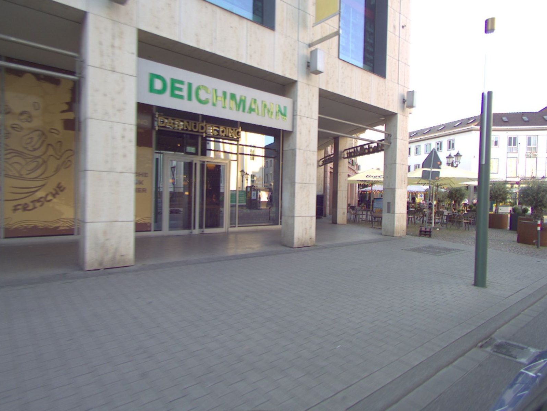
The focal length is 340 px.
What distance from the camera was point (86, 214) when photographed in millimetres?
5681

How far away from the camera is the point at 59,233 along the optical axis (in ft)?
27.0

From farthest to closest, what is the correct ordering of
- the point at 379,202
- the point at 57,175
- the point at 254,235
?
1. the point at 379,202
2. the point at 254,235
3. the point at 57,175

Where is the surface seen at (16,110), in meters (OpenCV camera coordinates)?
(-5.93, -2.10, 7.57)

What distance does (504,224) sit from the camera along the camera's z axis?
18.6m

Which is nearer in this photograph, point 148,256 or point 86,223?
point 86,223

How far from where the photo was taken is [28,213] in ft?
25.6

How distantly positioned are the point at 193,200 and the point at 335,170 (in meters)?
8.96

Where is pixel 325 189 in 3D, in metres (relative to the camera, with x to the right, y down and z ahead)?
(3.44, -1.03, 22.65)

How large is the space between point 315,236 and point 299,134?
3397 millimetres

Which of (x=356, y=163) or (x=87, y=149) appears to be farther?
(x=356, y=163)

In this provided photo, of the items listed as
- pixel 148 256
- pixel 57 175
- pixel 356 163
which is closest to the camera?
pixel 148 256

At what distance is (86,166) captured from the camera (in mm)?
5651

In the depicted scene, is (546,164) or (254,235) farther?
(546,164)

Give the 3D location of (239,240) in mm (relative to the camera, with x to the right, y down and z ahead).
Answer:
(-963, 955, 9589)

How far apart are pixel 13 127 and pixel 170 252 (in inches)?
181

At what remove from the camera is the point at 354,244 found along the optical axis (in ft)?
32.1

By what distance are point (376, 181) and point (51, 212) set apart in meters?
17.1

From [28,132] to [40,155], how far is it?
0.56m

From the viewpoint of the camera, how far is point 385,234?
1227cm

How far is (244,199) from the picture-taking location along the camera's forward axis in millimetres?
35652

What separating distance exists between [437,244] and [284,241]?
454 cm

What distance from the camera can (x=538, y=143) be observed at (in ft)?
156
